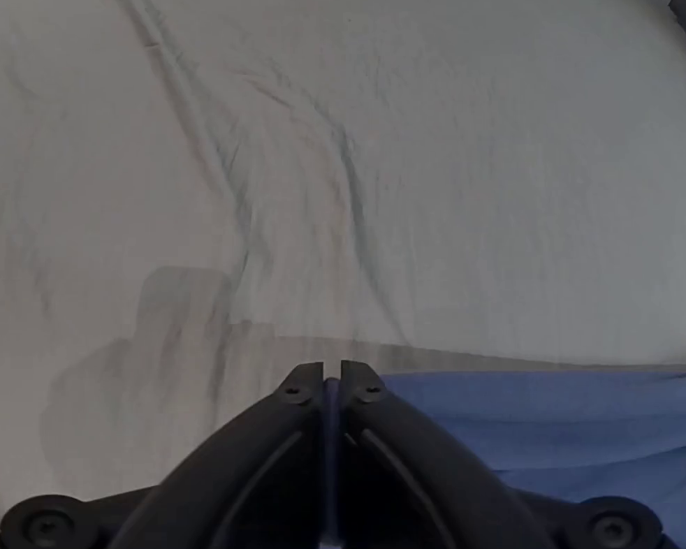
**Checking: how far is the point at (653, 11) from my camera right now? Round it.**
31 in

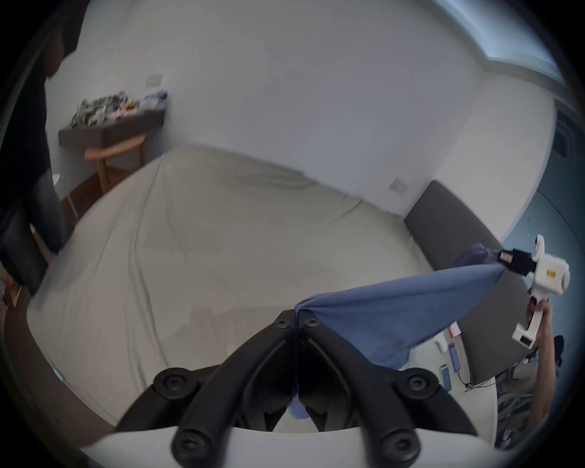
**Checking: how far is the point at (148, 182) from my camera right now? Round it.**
25 in

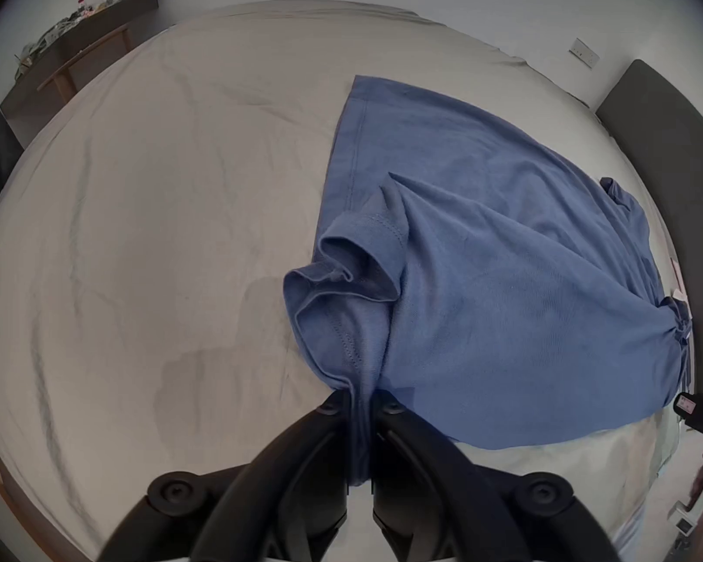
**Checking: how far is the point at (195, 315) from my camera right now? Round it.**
5 in

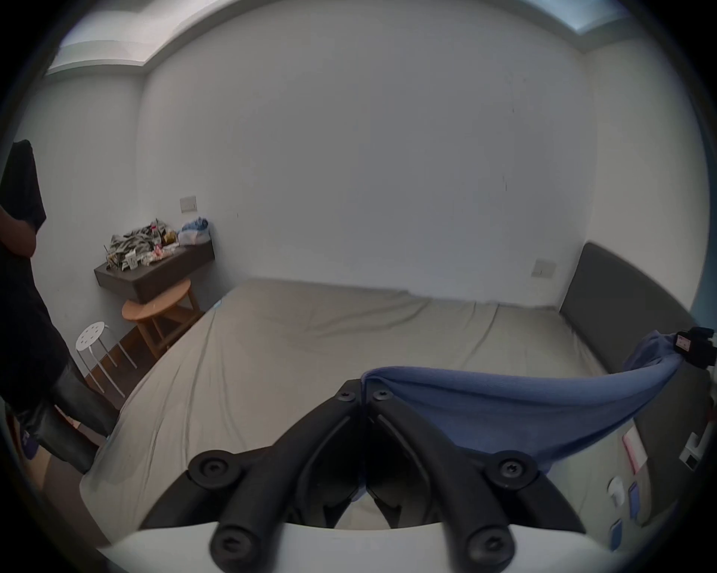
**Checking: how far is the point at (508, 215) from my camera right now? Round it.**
33 in

